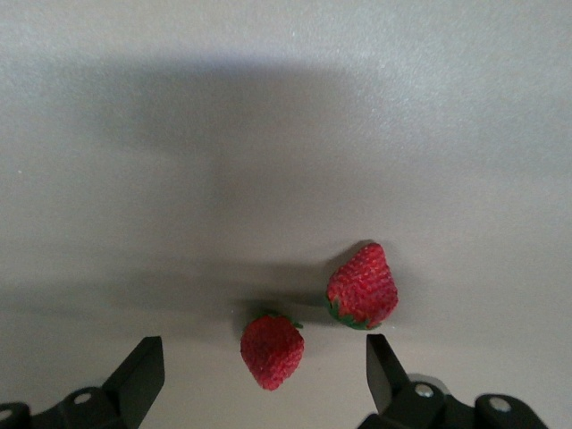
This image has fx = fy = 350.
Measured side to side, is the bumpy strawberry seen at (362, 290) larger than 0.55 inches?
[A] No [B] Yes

[B]

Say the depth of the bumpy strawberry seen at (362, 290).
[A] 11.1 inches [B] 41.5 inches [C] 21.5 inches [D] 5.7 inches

[D]

